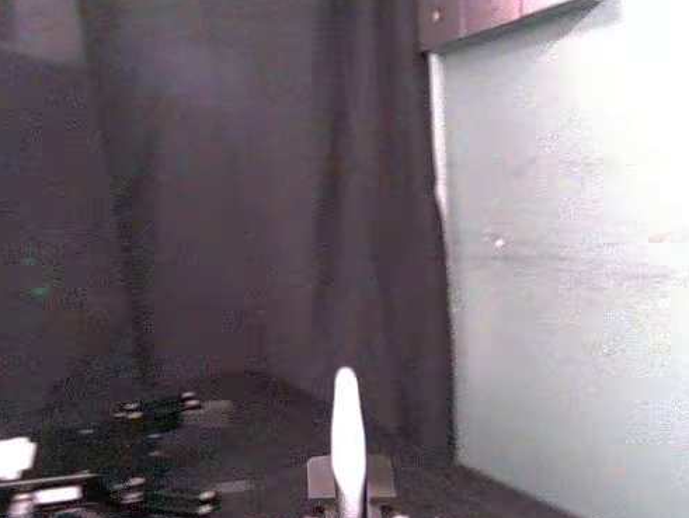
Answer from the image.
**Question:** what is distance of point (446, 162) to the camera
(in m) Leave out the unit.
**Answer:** 0.877

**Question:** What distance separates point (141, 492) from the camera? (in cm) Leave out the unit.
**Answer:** 31.5

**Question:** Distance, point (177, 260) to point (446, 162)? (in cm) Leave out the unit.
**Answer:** 43.8

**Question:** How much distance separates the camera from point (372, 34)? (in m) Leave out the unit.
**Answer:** 0.833

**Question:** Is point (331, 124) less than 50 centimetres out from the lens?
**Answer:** No.

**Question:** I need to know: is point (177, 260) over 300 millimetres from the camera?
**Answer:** Yes.

